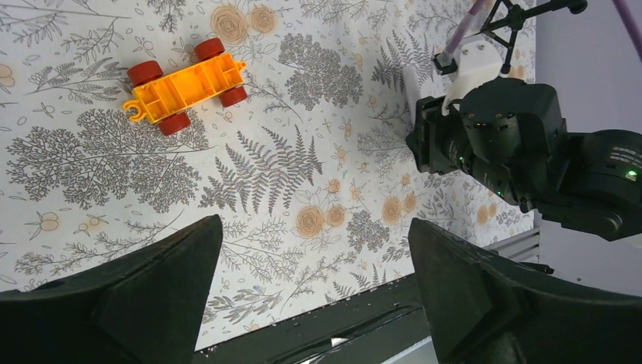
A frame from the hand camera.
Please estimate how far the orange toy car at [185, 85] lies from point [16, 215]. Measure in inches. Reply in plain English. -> Straight-line distance, the orange toy car at [185, 85] to point [16, 215]: 6.6 inches.
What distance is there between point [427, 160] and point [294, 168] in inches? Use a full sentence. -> Measured in 3D, the distance from point [427, 160] to point [294, 168] is 6.8 inches.
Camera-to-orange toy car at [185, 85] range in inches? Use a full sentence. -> From where the picture was taken, the orange toy car at [185, 85] is about 12.0 inches away.
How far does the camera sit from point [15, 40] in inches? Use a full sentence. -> The photo places point [15, 40] at a depth of 9.9 inches.
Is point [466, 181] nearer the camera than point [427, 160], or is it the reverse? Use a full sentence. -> Weighing point [466, 181] against point [427, 160] for camera distance, the nearer is point [427, 160].
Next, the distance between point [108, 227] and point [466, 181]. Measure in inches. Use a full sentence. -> The estimated distance from point [466, 181] to point [108, 227] is 22.1 inches.
